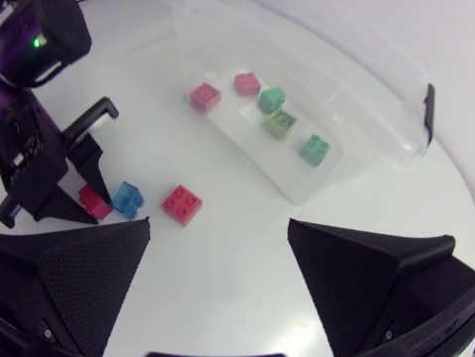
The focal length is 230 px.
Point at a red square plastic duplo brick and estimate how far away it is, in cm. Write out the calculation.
Position in the image: (183, 203)
Edges: (169, 195), (195, 214)
Size in pixels = sqrt((195 - 169)**2 + (214 - 195)**2) = 32 px
Real size ~ 3.4 cm
Distance from the camera = focal length * real size / size in pixels = 230 * 3.4 / 32 = 24.4 cm
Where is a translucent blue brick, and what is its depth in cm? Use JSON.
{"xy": [128, 201], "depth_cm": 21.6}
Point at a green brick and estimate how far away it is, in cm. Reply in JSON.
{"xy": [315, 150], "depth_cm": 18.0}
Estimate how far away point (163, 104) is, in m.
0.319
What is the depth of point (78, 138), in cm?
17.6
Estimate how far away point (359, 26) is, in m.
0.198
